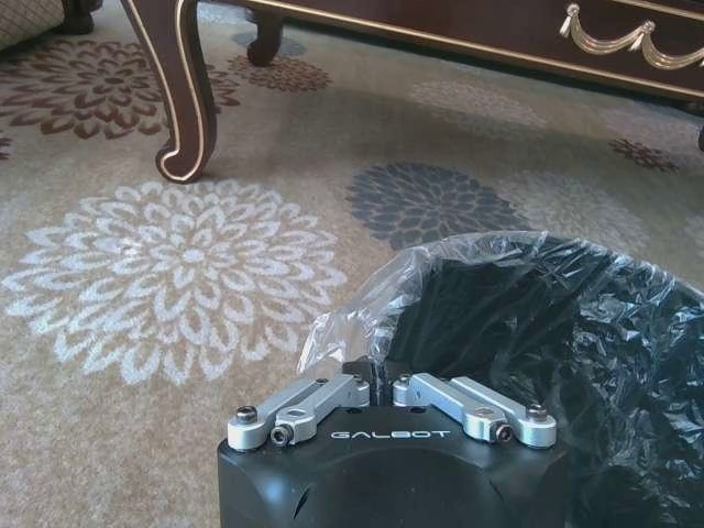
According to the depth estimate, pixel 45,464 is 40.5 cm from the camera.
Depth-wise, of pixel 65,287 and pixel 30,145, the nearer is pixel 65,287.
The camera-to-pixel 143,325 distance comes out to 54.1 cm.
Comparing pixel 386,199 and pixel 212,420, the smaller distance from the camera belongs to pixel 212,420.
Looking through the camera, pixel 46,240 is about 61.7 cm away.
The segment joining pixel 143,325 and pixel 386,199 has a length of 50.8 cm.
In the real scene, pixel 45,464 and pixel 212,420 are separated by 15.2 cm, point to point.
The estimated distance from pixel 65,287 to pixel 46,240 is 10.7 cm.
